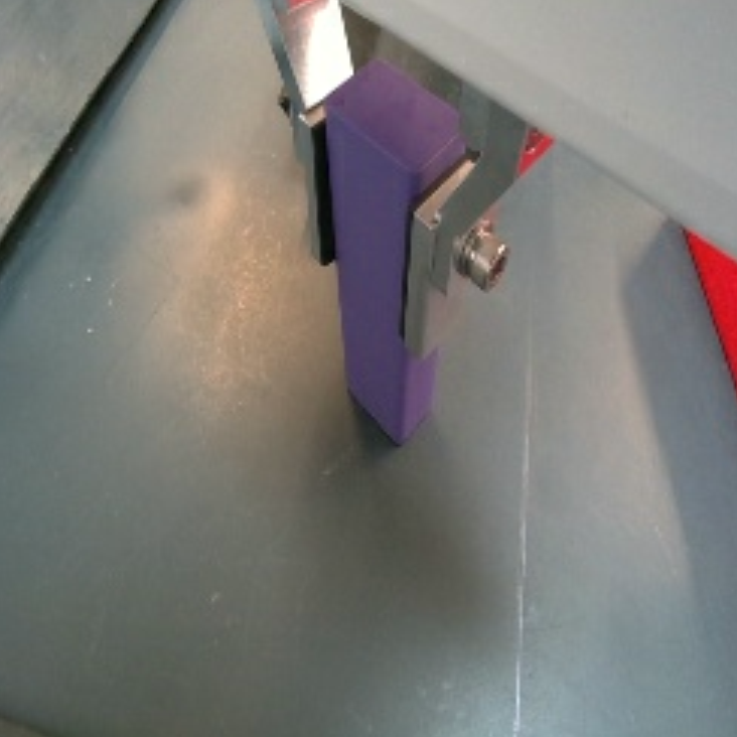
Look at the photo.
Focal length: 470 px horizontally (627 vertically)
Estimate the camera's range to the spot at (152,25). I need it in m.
about 0.310 m
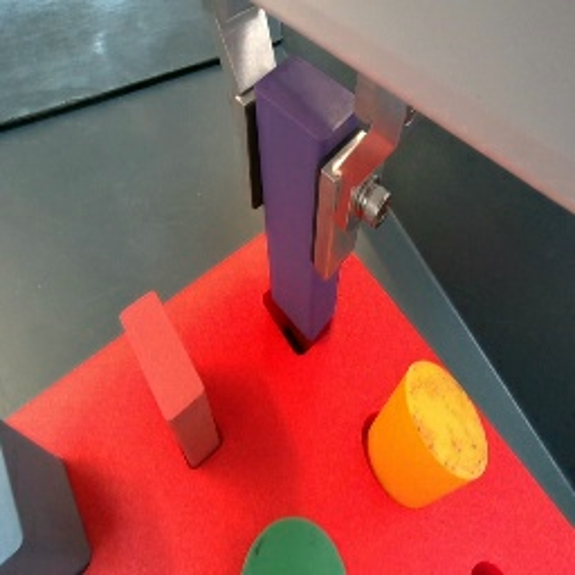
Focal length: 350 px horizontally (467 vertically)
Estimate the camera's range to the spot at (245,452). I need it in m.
about 0.165 m
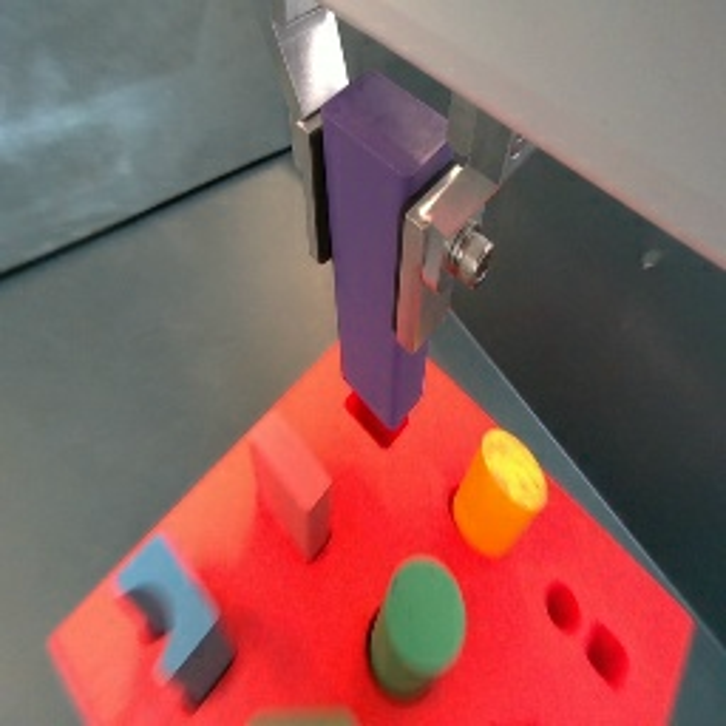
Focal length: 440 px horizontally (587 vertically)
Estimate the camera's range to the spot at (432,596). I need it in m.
about 0.178 m
